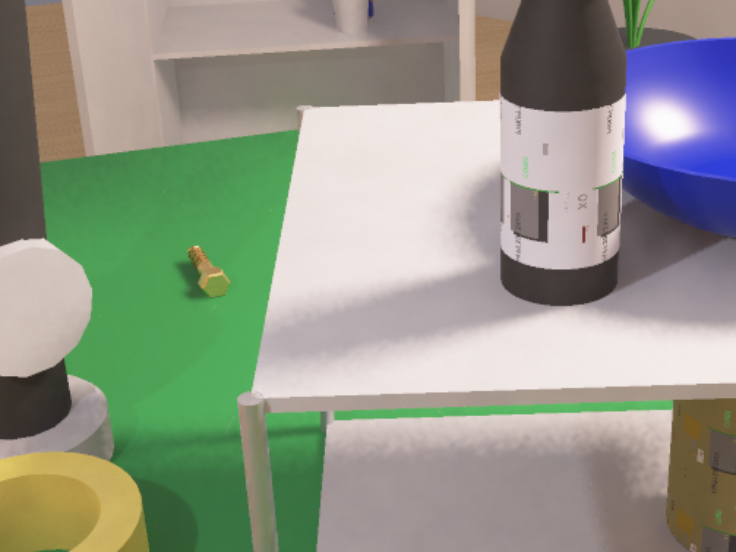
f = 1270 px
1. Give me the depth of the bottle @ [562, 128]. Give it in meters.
0.432 meters
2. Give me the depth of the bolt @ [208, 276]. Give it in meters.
0.912 meters
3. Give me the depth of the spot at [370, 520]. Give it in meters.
0.673 meters
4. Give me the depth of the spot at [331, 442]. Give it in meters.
0.739 meters
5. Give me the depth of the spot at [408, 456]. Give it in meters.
0.723 meters
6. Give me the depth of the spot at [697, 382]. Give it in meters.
0.412 meters
